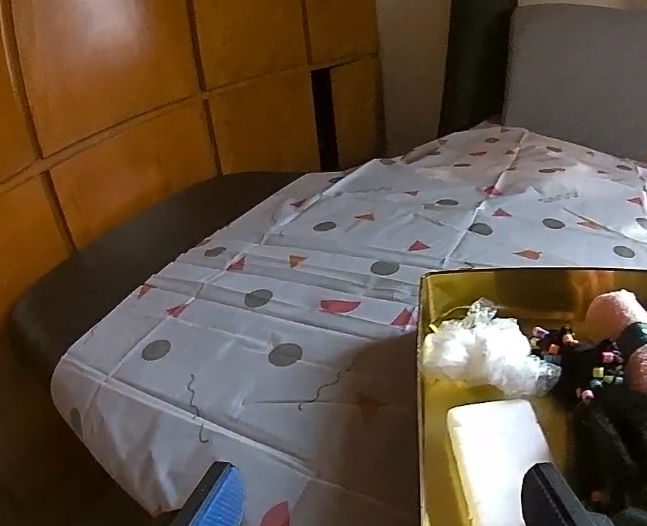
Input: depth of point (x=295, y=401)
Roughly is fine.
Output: 32 cm
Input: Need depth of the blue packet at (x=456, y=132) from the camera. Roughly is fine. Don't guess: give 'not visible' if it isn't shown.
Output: not visible
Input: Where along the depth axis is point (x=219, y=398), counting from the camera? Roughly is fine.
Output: 34 cm
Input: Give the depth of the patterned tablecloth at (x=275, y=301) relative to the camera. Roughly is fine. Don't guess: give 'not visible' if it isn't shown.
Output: 45 cm
